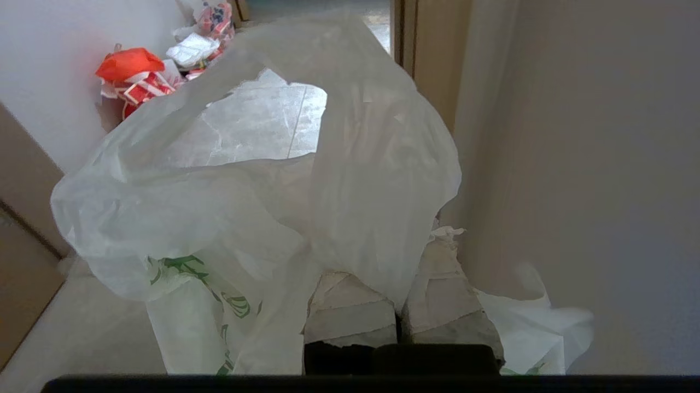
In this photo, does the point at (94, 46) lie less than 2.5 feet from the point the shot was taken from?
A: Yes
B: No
B
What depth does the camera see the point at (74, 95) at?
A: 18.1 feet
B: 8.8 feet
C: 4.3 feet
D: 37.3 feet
C
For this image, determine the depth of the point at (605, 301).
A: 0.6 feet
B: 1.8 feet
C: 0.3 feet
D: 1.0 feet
D
